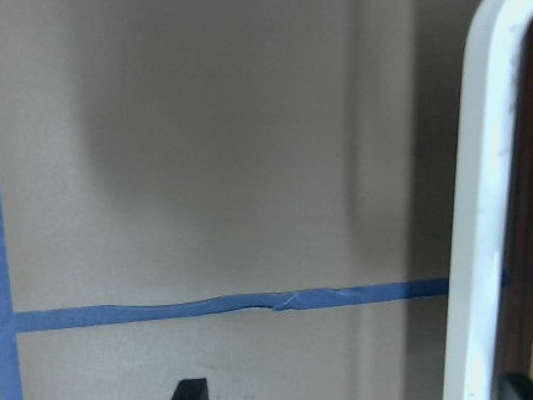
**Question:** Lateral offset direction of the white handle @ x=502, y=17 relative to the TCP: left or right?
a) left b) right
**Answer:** b

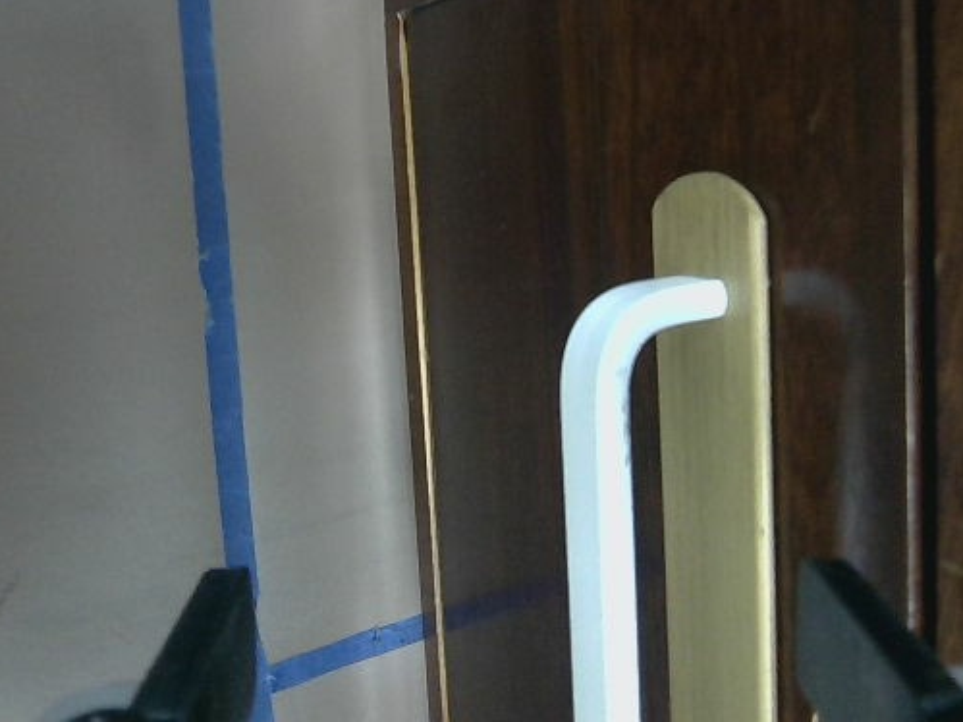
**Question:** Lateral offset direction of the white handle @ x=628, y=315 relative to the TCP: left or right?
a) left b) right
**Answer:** b

